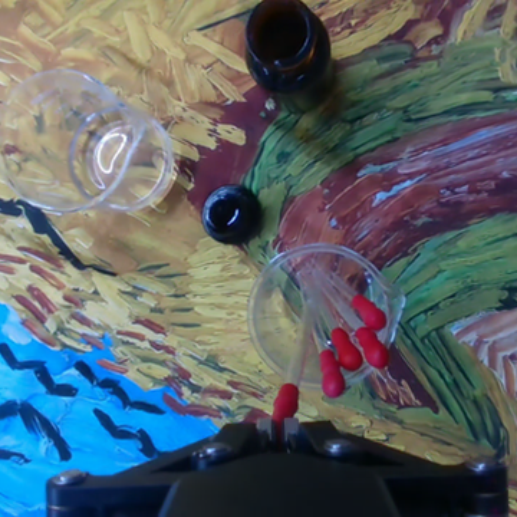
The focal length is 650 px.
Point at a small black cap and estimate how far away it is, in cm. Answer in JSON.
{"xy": [231, 214], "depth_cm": 47.0}
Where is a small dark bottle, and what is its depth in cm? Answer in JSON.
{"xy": [289, 49], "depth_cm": 39.0}
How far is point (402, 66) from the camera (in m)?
0.472
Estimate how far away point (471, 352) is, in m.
0.473
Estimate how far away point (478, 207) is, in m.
0.469
